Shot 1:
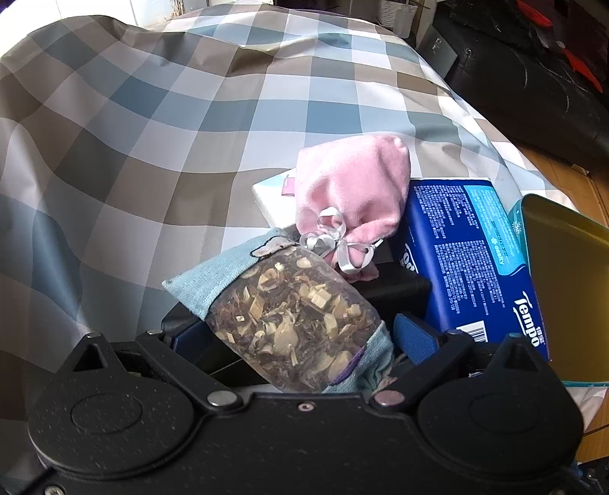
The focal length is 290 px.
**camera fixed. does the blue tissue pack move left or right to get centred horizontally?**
left

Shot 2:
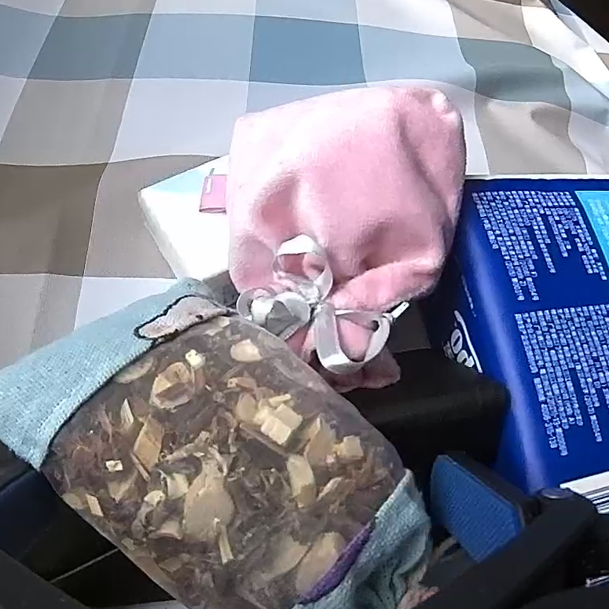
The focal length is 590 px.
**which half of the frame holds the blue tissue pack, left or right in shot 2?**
right

